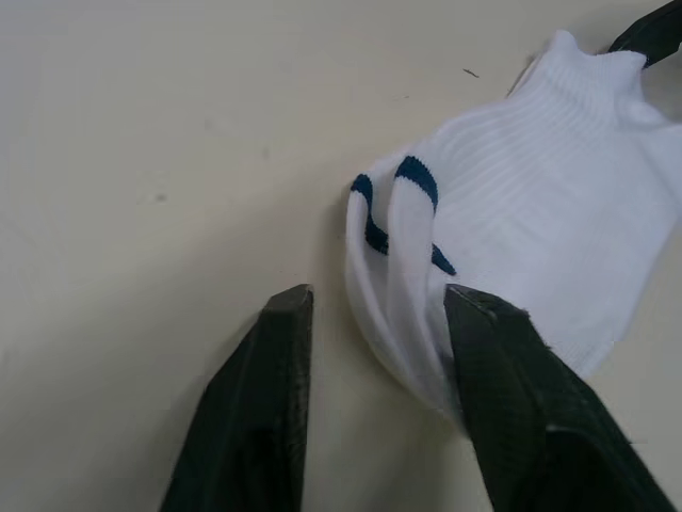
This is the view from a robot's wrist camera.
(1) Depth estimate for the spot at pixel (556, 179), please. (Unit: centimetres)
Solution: 14.9 cm
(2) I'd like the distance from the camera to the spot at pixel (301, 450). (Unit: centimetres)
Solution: 7.7 cm
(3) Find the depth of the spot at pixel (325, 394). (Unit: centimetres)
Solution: 9.7 cm
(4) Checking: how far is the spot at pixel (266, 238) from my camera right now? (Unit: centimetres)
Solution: 11.4 cm
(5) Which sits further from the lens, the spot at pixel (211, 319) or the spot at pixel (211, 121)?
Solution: the spot at pixel (211, 121)
